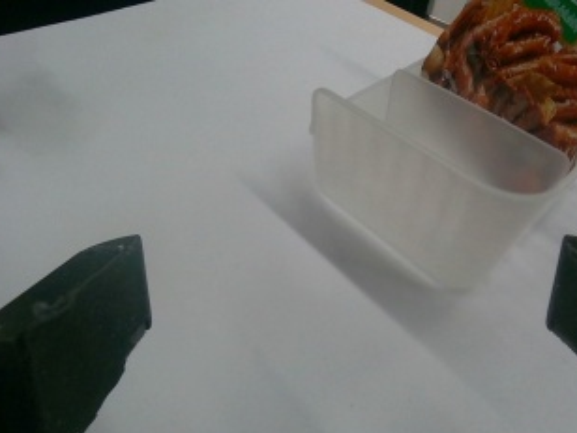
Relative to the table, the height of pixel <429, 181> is 7.5 cm.
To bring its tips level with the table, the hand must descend 11.7 cm.
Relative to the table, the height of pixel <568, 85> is 8.4 cm.
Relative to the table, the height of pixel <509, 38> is 8.7 cm.
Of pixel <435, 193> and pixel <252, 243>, pixel <435, 193> is higher.
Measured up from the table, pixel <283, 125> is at 0.0 cm.
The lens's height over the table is 20.8 cm.
